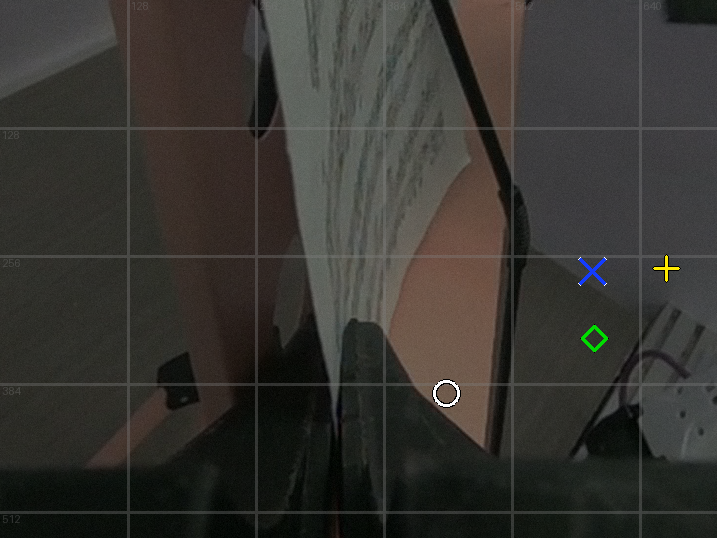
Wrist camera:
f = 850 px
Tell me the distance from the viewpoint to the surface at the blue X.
1004 millimeters
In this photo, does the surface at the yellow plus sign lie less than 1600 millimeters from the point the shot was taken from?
Yes
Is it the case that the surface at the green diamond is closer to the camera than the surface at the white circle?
No
